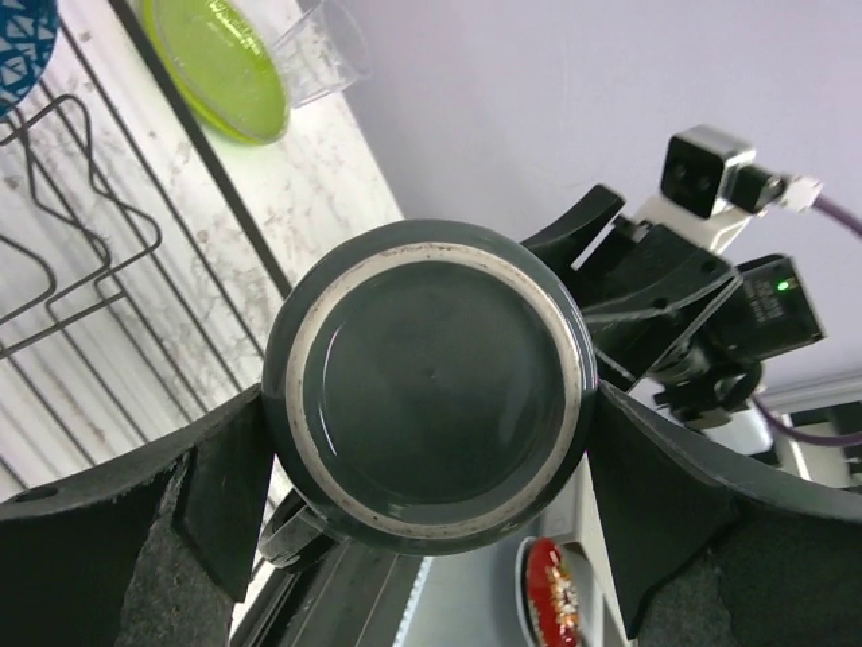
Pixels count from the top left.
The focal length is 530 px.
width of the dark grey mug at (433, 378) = 77 millimetres
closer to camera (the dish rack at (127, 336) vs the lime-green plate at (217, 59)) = The dish rack
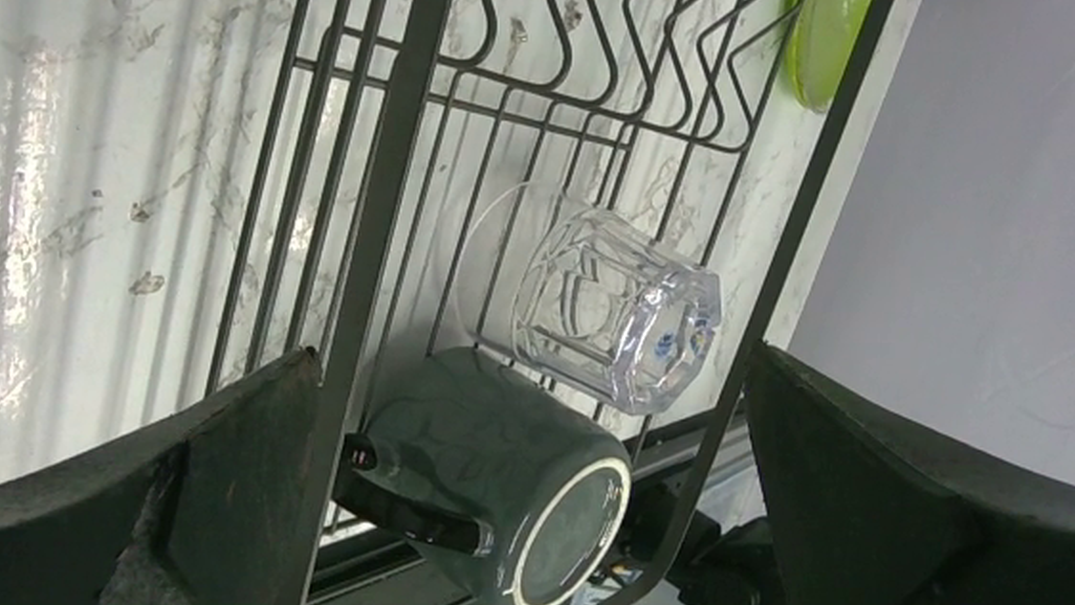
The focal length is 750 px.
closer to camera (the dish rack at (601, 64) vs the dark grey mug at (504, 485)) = The dark grey mug
